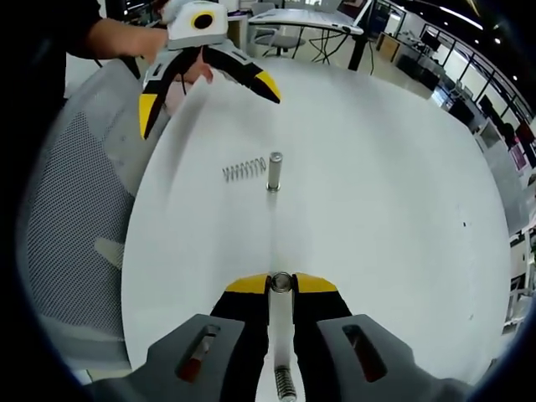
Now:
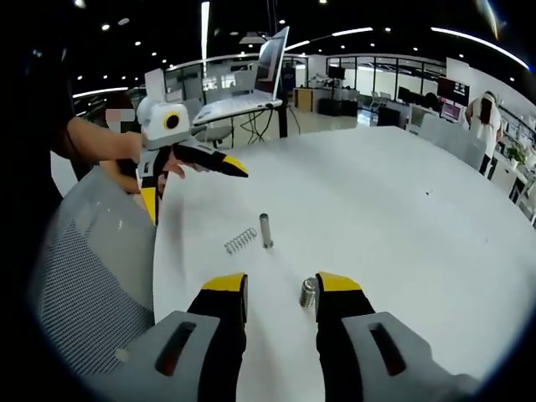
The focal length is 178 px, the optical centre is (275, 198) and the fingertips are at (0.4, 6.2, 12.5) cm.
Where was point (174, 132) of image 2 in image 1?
[204, 33]
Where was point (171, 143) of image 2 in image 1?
[199, 45]
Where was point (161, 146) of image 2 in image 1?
[185, 46]
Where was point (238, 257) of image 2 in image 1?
[233, 188]
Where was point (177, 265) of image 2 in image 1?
[170, 175]
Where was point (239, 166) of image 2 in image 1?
[272, 87]
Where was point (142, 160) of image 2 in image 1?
[157, 60]
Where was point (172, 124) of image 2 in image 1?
[203, 24]
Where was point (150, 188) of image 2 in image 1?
[151, 94]
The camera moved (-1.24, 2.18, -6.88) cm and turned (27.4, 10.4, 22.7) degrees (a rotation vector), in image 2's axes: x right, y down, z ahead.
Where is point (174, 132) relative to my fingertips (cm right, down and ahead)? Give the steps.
Match in image 1: (204, 33)
Lens distortion: too large to triangulate
Estimated depth ≈ 20.9 cm
Right of the camera ≈ -14.2 cm
Down from the camera ≈ -9.2 cm
From the fingertips = (right, down, depth) - fingertips = (-14.2, -9.2, 20.9) - (0.4, 6.2, 12.5) = (-14.6, -15.4, 8.4) cm
Would closing now pinch that exact spot? no
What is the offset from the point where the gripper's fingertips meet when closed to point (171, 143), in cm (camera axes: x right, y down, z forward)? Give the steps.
Match in image 1: (199, 45)
Lens distortion: too large to triangulate
Estimated depth ≈ 22.1 cm
Right of the camera ≈ -15.4 cm
Down from the camera ≈ -8.1 cm
From the fingertips = (right, down, depth) - fingertips = (-15.4, -8.1, 22.1) - (0.4, 6.2, 12.5) = (-15.8, -14.3, 9.6) cm
Would closing now pinch that exact spot? no
